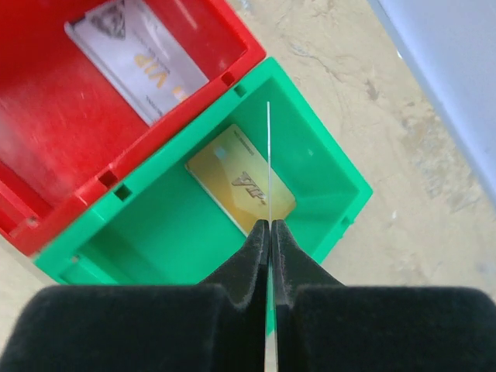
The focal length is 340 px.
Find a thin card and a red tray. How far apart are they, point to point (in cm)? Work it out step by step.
Thin card: pixel (122, 36), depth: about 23.9 cm
Red tray: pixel (44, 137), depth: about 21.8 cm
Offset across the image: about 8.6 cm
Depth offset = 23.9 - 21.8 = 2.1 cm
Straight-line distance = sqrt(offset across the image^2 + depth offset^2) = sqrt(8.6^2 + 2.1^2) = 8.9 cm
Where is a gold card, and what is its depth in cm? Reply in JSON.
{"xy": [227, 167], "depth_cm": 27.0}
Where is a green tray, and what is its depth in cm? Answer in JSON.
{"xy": [154, 236], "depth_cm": 24.4}
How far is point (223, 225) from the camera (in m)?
0.268
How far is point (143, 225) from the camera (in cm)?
24.2
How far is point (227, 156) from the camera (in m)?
0.270
